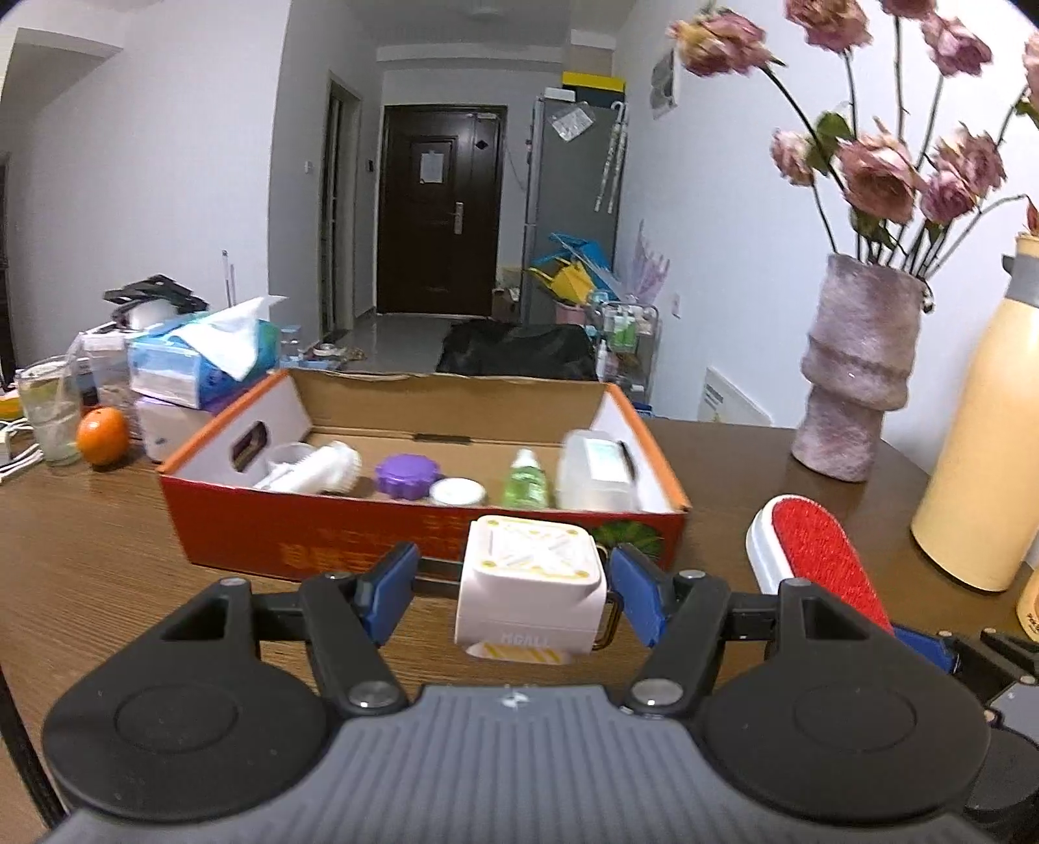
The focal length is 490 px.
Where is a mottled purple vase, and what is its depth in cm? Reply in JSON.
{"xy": [860, 356], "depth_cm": 40.1}
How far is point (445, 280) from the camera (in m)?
4.546
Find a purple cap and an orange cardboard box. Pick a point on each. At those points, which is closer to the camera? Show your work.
Purple cap: at (402, 476), depth ≈ 38.3 cm
Orange cardboard box: at (467, 423), depth ≈ 48.2 cm
Depths: 38.3 < 48.2
Closer: purple cap
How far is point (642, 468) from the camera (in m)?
0.344
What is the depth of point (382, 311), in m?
4.642
